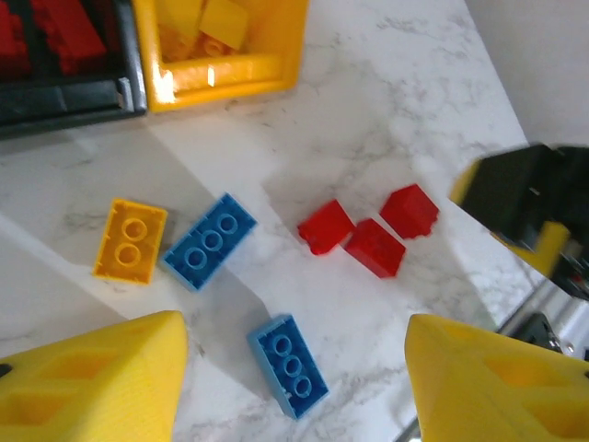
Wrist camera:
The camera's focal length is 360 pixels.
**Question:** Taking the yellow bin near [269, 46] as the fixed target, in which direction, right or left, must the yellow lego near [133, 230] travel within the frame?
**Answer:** right

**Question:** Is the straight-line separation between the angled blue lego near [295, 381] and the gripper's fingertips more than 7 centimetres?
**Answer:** yes

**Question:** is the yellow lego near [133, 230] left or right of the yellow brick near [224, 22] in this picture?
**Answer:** left

